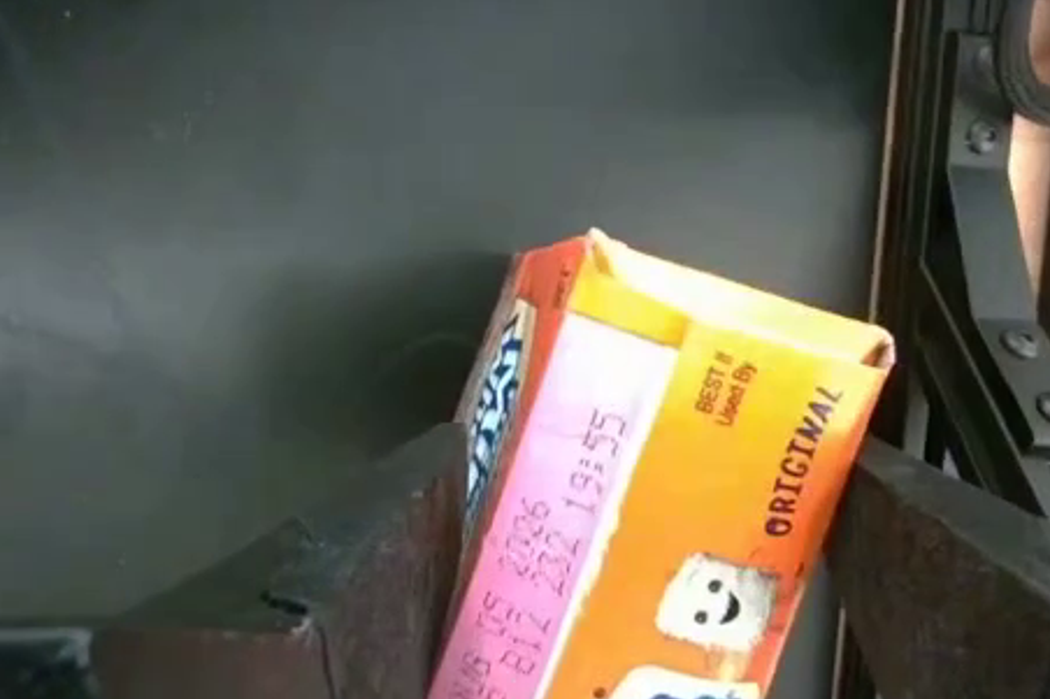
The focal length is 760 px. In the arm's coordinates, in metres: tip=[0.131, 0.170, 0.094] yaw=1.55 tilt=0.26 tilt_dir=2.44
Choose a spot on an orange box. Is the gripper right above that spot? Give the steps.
Orange box: at (646, 537)
Going straight down, the gripper lands at: (656, 461)
Error right in the picture: about -0.007 m
Error up in the picture: about -0.001 m
Picture right, in the arm's axes = (cos(yaw), sin(yaw)) = (cos(1.55), sin(1.55)) = (0.021, 1.000)
Picture up, in the arm's axes = (-sin(yaw), cos(yaw)) = (-1.000, 0.021)
Move = error right * picture right + error up * picture up = -0.007 * (0.021, 1.000) + (-0.001) * (-1.000, 0.021) = (0.001, -0.007) m
Goal = tip + move = (0.131, 0.170) + (0.001, -0.007) = (0.132, 0.163) m
Length of the move = sqrt(0.001^2 + (-0.007)^2) = 0.007 m
Lined up (within 0.02 m)? 0.007 < 0.02, so yes
